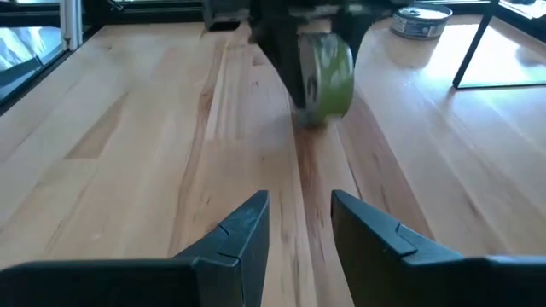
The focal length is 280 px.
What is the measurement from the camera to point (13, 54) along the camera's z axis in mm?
407

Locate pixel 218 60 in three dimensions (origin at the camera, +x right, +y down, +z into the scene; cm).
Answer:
(-8.5, -13.3, 39.0)

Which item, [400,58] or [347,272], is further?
[400,58]

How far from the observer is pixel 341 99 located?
235mm

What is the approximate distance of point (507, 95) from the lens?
0.32m

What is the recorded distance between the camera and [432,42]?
0.44 m

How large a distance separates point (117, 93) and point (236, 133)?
0.553 feet

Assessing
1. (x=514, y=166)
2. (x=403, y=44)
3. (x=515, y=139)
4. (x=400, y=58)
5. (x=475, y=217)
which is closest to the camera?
(x=475, y=217)

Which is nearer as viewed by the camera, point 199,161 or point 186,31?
point 199,161

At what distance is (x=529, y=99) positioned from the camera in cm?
31.8

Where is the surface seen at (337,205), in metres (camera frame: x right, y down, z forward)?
(0.020, 0.017, 0.096)

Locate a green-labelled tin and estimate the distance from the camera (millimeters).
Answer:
(328, 72), 223 millimeters

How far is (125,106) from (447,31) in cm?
50.5

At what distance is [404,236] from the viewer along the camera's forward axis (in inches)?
2.71

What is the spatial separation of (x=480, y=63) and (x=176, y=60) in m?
0.42

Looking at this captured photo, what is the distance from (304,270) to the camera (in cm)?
17.6

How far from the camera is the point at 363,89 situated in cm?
33.4

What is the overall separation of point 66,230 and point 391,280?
0.22 metres
